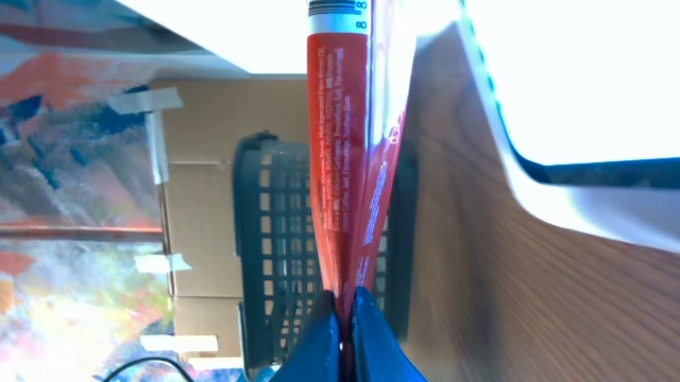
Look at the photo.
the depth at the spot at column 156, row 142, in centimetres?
91.2 cm
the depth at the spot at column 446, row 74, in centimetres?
40.2 cm
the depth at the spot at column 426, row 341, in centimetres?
47.4 cm
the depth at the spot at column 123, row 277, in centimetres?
100.1 cm
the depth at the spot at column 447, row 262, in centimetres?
38.8 cm
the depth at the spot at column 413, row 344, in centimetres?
55.8 cm
